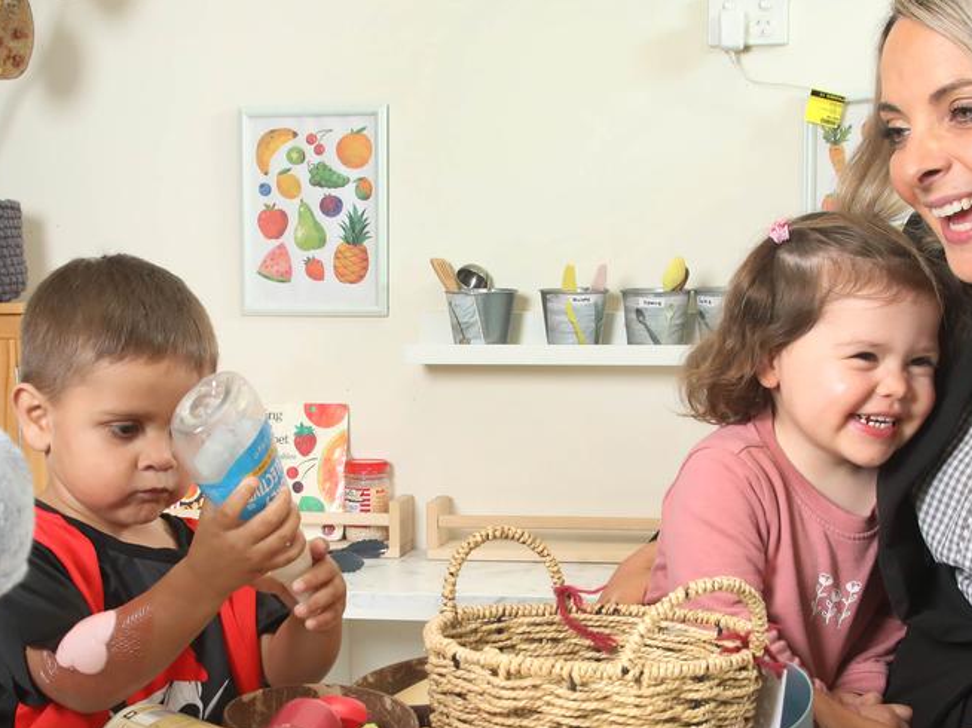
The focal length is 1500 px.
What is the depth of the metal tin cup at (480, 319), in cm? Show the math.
Opposite edges: (445, 299), (515, 299)
True span ≈ 14.1 cm
Span in the image = 515 - 445 = 70 px
Depth = focal length · true span / span in the image = 1500 · 14.1 / 70 = 302.1 cm
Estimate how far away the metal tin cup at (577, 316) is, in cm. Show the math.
Opposite edges: (542, 313), (606, 313)
True span ≈ 12.6 cm
Span in the image = 606 - 542 = 64 px
Depth = focal length · true span / span in the image = 1500 · 12.6 / 64 = 295.3 cm
